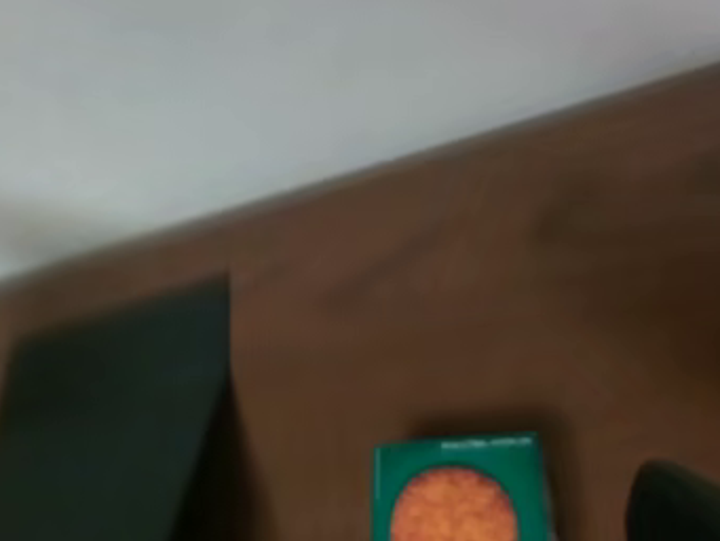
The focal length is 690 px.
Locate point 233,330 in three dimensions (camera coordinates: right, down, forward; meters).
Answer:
(-0.087, 0.041, 0.461)

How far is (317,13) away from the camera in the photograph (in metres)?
0.41

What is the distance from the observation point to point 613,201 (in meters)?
0.41

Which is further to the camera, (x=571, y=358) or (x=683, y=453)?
(x=571, y=358)

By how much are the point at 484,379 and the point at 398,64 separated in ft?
0.66

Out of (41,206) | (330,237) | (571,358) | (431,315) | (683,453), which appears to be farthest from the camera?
(41,206)

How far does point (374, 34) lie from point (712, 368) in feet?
0.85

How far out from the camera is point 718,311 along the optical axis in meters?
0.36

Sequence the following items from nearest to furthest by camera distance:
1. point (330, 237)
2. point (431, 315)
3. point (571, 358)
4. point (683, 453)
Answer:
point (683, 453) → point (571, 358) → point (431, 315) → point (330, 237)

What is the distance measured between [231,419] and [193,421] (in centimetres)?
2.5

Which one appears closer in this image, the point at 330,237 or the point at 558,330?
the point at 558,330

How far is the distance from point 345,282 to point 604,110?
7.79 inches

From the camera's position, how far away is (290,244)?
485mm

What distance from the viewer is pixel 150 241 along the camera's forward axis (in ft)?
1.76

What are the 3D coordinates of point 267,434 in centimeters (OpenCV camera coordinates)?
(-5.7, 9.9, 41.1)

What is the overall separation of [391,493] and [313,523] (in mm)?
72

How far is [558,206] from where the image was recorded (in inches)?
16.82

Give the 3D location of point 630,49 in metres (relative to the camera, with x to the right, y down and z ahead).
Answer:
(0.164, -0.135, 0.438)

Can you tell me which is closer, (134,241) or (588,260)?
(588,260)

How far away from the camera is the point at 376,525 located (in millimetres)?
318

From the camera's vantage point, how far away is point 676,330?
0.36m

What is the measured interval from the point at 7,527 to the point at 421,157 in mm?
354

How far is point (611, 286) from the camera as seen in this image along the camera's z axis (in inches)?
15.30
